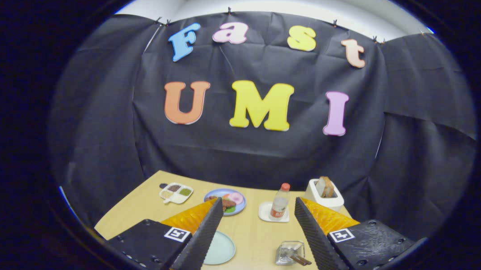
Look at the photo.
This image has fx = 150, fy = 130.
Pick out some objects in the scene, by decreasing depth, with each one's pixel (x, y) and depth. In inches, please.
purple letter: [334, 126], 31.7 in
yellow letter: [275, 102], 31.5 in
orange letter: [172, 111], 30.6 in
yellow letter: [301, 38], 28.0 in
orange letter: [352, 49], 27.6 in
white square tray: [265, 208], 24.2 in
bread slice: [328, 189], 20.0 in
bottle with red cap: [280, 201], 19.0 in
white toaster: [335, 203], 16.9 in

